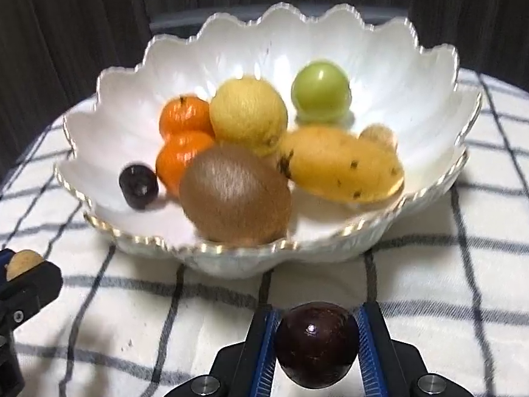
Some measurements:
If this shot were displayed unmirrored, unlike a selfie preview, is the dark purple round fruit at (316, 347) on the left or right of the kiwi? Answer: right
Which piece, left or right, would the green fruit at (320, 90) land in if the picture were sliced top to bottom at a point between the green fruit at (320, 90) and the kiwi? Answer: right
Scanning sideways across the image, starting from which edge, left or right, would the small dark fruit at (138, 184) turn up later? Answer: right
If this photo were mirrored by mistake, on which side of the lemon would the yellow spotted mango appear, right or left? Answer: left
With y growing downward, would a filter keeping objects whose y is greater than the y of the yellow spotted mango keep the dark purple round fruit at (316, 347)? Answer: yes
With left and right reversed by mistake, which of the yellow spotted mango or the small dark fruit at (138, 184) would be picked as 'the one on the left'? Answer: the yellow spotted mango
